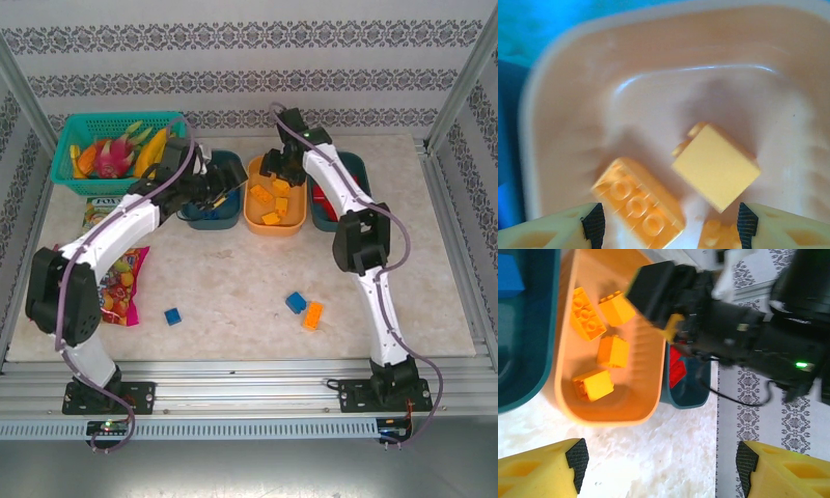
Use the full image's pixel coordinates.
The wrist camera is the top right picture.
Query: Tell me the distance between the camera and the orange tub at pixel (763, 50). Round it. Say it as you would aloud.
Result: twelve centimetres
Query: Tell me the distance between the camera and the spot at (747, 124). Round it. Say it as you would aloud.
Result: fifteen centimetres
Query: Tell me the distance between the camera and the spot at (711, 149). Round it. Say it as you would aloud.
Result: twelve centimetres
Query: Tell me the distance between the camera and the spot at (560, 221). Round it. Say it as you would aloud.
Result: seven centimetres
